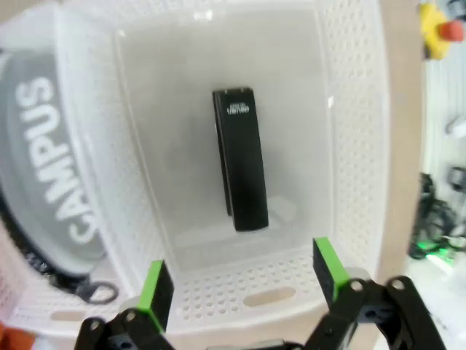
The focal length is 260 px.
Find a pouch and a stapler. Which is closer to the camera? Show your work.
Pouch: at (44, 160), depth ~ 17.7 cm
Stapler: at (240, 157), depth ~ 19.7 cm
Comparison: 17.7 < 19.7
Answer: pouch
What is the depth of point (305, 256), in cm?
28.1
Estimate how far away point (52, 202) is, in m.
0.184
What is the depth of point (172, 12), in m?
0.184
